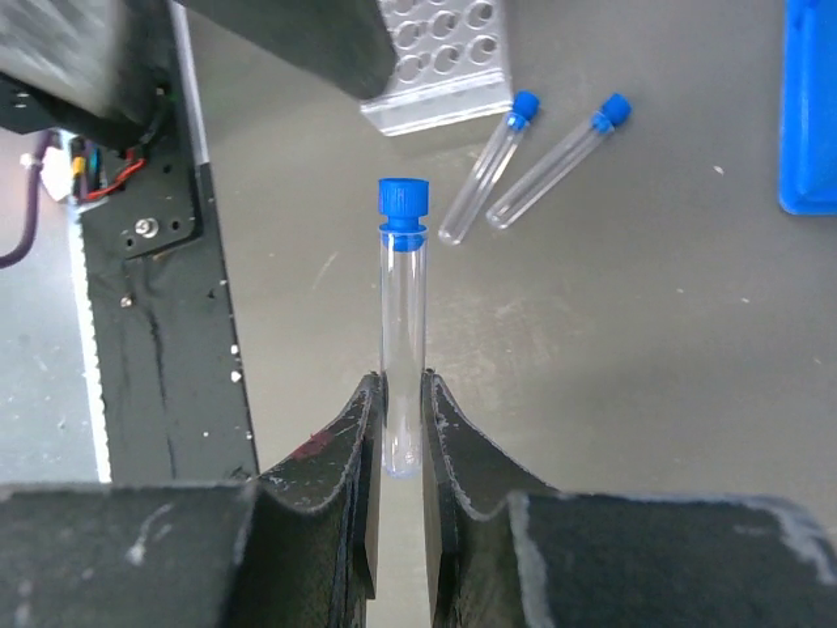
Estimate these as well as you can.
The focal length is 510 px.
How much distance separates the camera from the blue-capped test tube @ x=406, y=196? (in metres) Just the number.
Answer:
0.120
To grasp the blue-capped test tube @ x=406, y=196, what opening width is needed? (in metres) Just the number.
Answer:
0.011
